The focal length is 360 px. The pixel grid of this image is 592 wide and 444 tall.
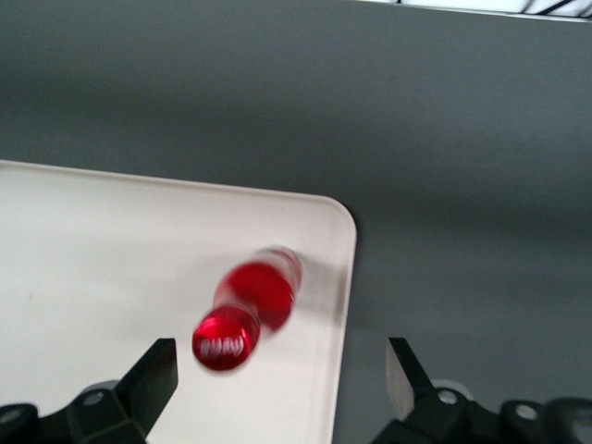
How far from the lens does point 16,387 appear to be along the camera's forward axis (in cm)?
34.5

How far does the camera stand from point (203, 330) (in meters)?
0.159

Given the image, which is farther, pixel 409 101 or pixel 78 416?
pixel 409 101

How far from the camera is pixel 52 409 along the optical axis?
34.6cm

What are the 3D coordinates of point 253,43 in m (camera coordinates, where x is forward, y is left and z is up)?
(0.334, 0.044, 0.168)

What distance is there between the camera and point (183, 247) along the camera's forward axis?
33.9cm

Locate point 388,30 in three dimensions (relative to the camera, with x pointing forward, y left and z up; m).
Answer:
(0.332, -0.083, 0.181)

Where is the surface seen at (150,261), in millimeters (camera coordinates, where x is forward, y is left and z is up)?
(340, 143, -37)

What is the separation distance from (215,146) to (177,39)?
108mm

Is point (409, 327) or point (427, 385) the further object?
point (409, 327)

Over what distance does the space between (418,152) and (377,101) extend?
61mm

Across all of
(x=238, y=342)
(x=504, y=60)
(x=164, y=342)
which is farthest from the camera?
(x=504, y=60)

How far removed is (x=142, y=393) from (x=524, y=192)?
0.354 metres

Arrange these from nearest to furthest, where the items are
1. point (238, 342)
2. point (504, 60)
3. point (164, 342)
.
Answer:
point (164, 342) < point (238, 342) < point (504, 60)

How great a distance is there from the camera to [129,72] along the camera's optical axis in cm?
33.6

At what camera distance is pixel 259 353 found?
0.343 m

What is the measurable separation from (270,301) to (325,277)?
134 millimetres

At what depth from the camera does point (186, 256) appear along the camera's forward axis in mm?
339

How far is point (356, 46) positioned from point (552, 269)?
0.282 metres

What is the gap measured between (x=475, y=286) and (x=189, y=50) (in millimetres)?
353

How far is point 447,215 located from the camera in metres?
0.337

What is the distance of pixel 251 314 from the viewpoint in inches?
6.81

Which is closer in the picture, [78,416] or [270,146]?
[78,416]
